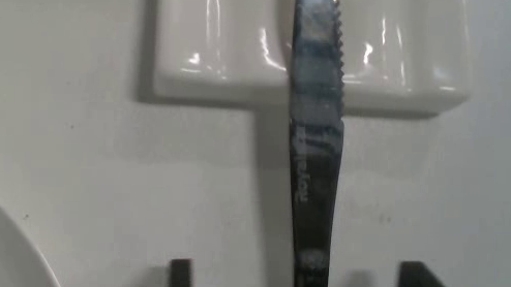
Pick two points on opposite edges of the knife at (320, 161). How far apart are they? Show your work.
Physical span ≈ 1.5 cm
Opposite edges: (291, 161), (340, 161)
Span in the image = 340 − 291 = 49 px
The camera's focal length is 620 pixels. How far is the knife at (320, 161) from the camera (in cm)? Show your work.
Distance from the camera = focal length × physical span ÷ span in the image = 620 × 1.5 ÷ 49 = 19.0 cm
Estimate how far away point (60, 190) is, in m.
0.198
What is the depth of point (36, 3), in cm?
20.2
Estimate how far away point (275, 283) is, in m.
0.203
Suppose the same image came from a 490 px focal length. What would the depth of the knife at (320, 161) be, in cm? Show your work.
Distance from the camera = focal length × physical span ÷ span in the image = 490 × 1.5 ÷ 49 = 15.0 cm
